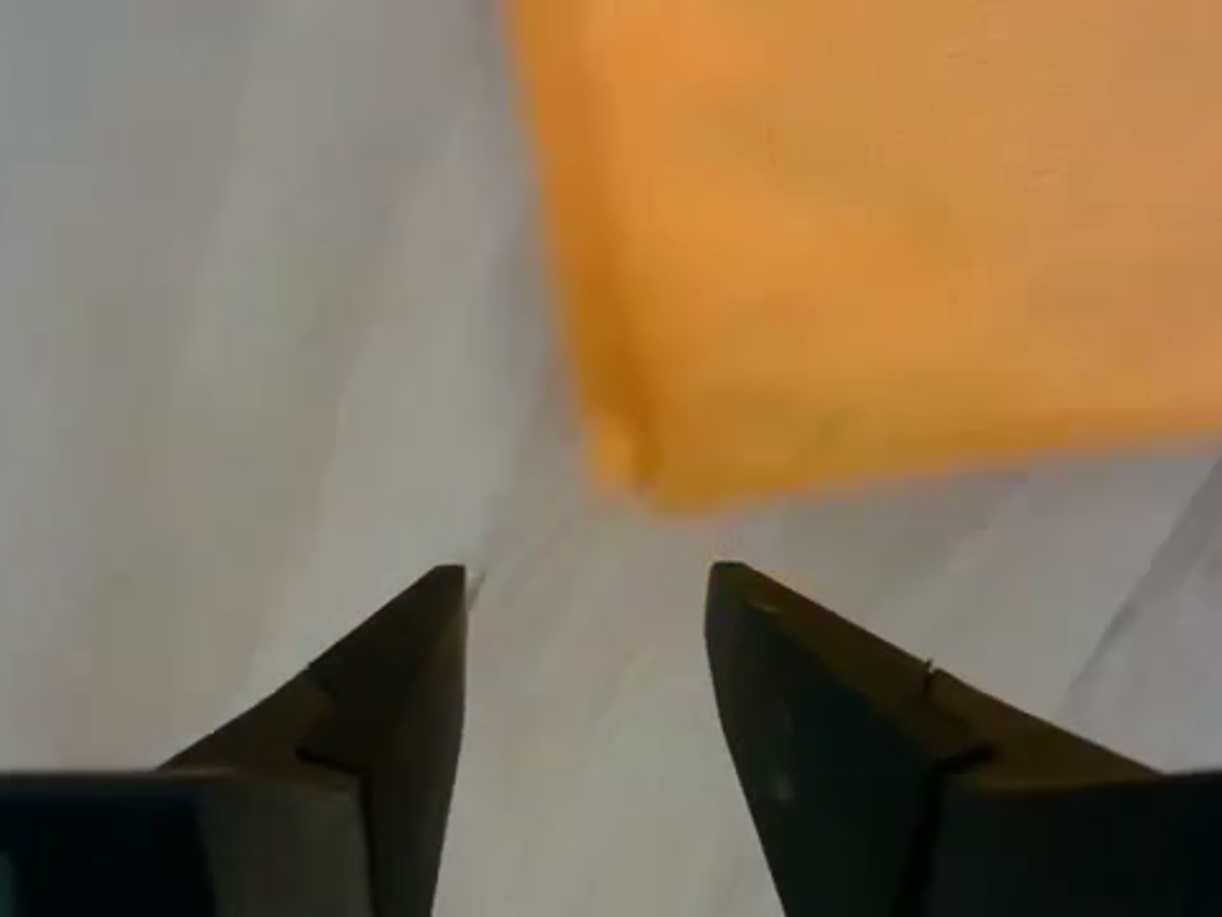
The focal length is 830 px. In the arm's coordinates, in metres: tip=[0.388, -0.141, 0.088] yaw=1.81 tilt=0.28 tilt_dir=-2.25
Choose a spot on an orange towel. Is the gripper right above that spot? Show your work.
Orange towel: at (933, 215)
Spot straight below the gripper: (615, 502)
Gap right in the image ≈ 0.064 m
Gap up in the image ≈ 0.064 m
Image right, in the arm's axes = (cos(yaw), sin(yaw)) = (cos(1.81), sin(1.81)) = (-0.237, 0.972)
Image up, in the arm's axes = (-sin(yaw), cos(yaw)) = (-0.972, -0.237)
Move = gap right × image right + gap up × image up = 0.064 × (-0.237, 0.972) + 0.064 × (-0.972, -0.237) = (-0.077, 0.047) m
New position = tip + move = (0.388, -0.141) + (-0.077, 0.047) = (0.311, -0.094) m
Length of the move = √((-0.077)² + 0.047²) = 0.090 m
Lined up (within 0.02 m)? 0.090 ≥ 0.02, so no
